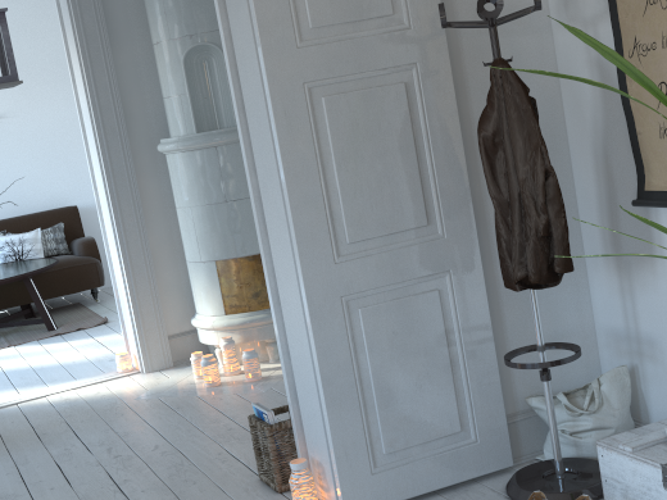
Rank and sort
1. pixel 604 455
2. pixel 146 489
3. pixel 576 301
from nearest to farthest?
pixel 604 455, pixel 576 301, pixel 146 489

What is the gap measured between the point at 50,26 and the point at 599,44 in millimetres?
8320

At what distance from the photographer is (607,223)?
13.4ft

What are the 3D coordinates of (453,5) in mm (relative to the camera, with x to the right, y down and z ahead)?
(416, -850, 3991)

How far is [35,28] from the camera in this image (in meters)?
10.2

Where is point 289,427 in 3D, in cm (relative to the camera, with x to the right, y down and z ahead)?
(-17, 67, 427)

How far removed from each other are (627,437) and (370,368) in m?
0.86

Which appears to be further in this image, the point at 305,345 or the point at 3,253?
the point at 3,253

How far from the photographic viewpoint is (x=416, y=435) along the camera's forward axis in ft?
12.9

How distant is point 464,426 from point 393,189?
0.88m

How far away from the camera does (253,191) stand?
4036 millimetres

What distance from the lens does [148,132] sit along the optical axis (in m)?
6.66

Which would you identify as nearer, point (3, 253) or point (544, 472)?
point (544, 472)

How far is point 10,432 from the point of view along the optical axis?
585 cm

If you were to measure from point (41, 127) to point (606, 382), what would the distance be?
7379 millimetres

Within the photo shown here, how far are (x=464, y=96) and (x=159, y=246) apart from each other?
10.3 ft

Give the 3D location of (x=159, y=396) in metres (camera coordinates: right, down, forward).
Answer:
(-0.94, 0.79, 6.07)

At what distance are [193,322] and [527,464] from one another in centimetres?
287

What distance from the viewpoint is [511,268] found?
146 inches

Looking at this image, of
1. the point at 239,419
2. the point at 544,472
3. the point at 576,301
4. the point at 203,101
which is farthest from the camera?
the point at 203,101

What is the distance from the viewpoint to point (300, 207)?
3.73 m

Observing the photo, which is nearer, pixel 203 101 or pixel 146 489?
pixel 146 489

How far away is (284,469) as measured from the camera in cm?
428
